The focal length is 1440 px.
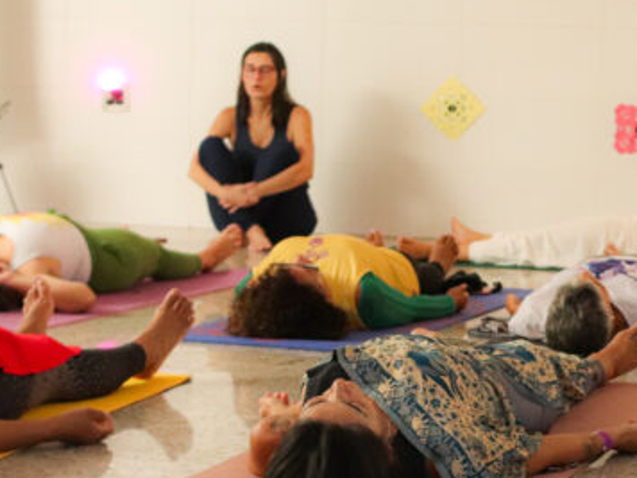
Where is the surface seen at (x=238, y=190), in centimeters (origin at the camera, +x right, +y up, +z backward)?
(-43, 26, -801)

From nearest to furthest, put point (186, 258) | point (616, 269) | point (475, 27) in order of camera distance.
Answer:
point (616, 269)
point (186, 258)
point (475, 27)

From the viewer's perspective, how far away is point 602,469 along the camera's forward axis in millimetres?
3481

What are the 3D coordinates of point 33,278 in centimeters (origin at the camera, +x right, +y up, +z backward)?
(-111, -16, -576)

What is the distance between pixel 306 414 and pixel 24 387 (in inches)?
45.0

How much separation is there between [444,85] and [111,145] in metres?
2.19

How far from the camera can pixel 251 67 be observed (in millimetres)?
8190

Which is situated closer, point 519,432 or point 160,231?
point 519,432

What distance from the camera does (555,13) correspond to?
327 inches

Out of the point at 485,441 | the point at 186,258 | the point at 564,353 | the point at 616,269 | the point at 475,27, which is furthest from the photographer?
the point at 475,27

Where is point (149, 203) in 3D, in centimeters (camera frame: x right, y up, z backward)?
(-106, 22, -923)

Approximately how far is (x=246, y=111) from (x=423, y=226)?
4.16ft

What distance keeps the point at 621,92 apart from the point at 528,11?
2.36 ft

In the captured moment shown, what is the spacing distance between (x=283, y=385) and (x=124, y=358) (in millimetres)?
531

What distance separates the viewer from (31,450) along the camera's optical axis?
12.1 ft

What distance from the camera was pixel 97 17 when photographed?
9260 mm

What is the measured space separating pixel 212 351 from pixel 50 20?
4796 millimetres

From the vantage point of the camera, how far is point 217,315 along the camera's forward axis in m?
5.90

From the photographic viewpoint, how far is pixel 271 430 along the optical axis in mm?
3234

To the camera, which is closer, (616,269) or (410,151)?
(616,269)

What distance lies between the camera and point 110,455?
365cm

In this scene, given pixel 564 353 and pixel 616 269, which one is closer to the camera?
pixel 564 353

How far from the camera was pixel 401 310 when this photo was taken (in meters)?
5.54
